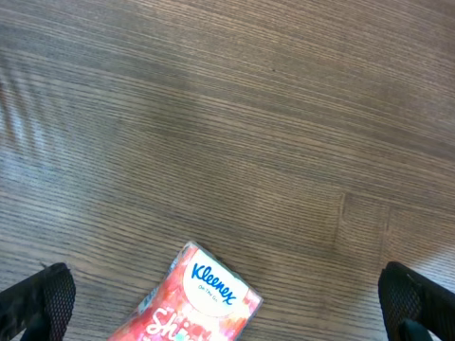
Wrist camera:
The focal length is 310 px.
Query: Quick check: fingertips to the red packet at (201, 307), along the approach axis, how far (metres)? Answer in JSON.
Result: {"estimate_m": 0.042}
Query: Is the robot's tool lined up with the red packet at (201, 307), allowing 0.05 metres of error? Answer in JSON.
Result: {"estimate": false}
